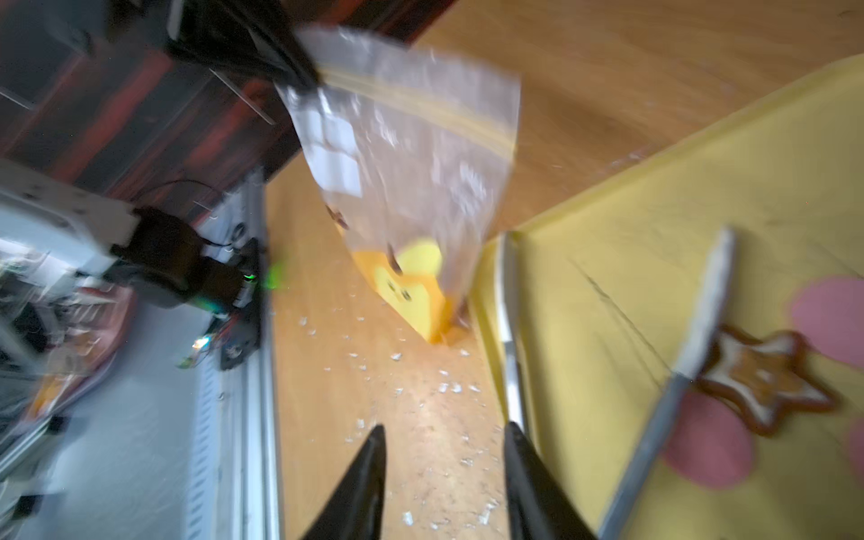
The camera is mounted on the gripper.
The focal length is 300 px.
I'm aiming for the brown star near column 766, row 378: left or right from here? right
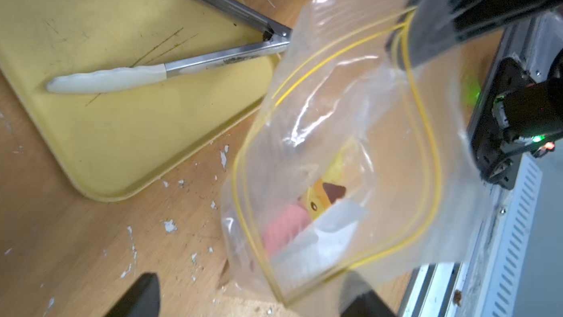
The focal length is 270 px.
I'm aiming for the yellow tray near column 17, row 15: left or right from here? left
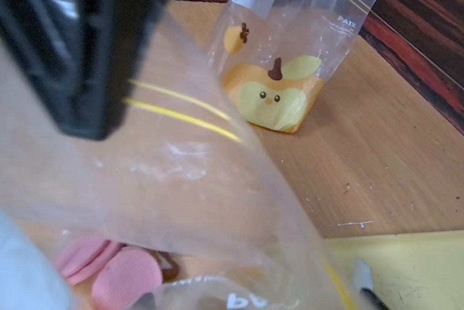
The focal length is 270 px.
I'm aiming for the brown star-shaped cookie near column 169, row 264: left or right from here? left
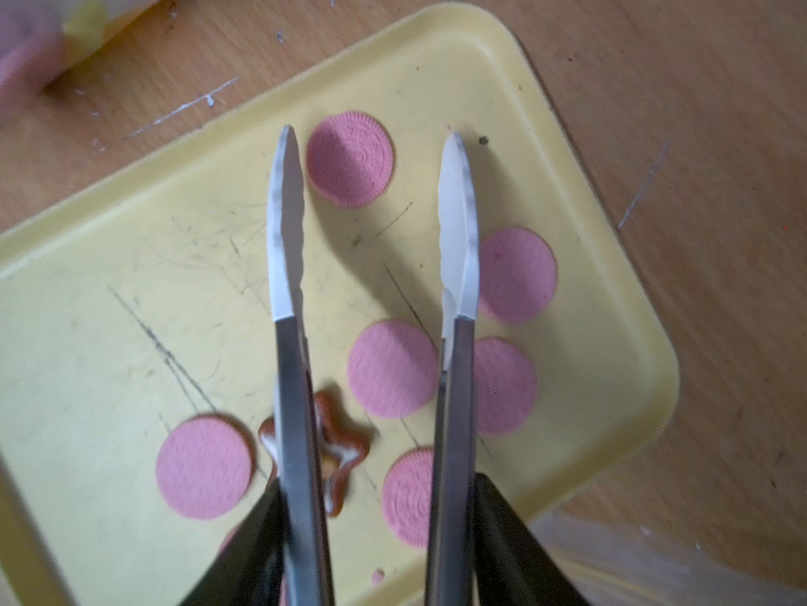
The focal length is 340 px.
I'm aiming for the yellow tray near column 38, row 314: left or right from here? left
